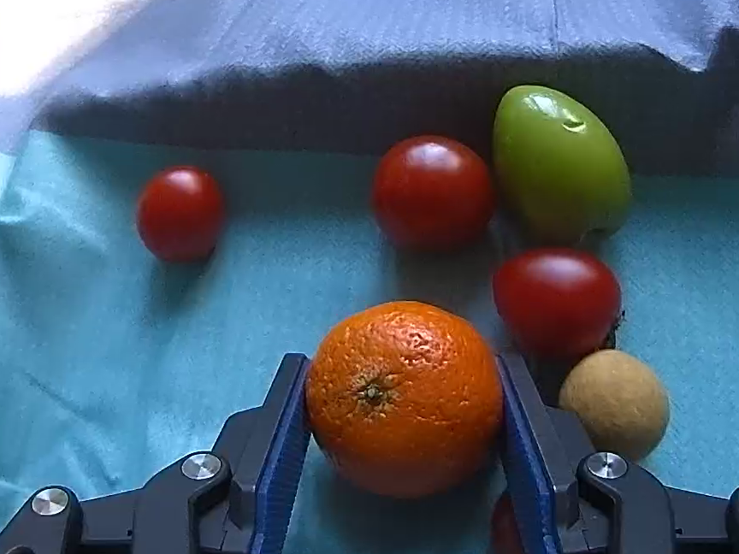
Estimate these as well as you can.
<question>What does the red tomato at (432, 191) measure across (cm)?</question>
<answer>3.1 cm wide.</answer>
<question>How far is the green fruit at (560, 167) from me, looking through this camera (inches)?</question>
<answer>4.8 in from the camera.</answer>
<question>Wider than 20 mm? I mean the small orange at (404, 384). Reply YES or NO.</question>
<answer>YES</answer>
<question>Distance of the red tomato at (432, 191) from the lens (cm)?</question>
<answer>Approximately 13.2 cm.</answer>
